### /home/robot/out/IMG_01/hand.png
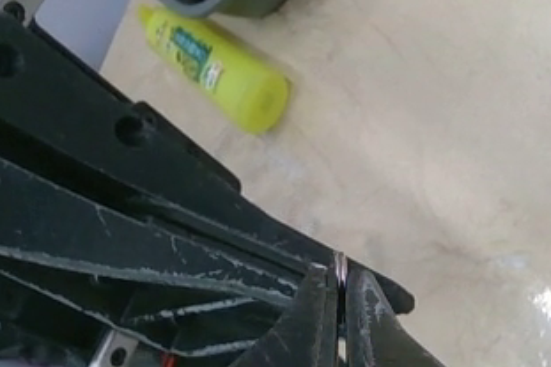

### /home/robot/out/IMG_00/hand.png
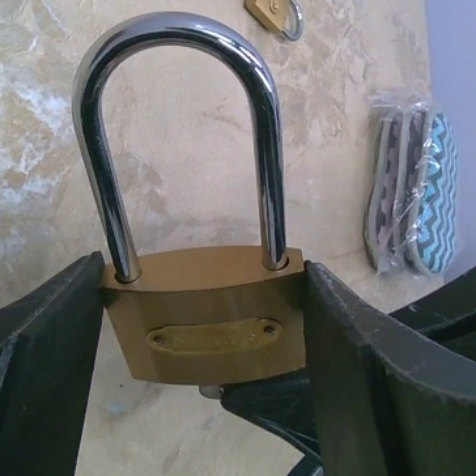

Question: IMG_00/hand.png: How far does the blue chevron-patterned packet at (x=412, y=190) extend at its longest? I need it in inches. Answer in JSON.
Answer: {"estimate_in": 5.7}

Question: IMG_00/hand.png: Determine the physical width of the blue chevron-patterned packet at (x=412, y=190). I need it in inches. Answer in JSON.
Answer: {"estimate_in": 3.1}

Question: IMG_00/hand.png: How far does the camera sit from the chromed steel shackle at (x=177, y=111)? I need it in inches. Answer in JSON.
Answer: {"estimate_in": 10.2}

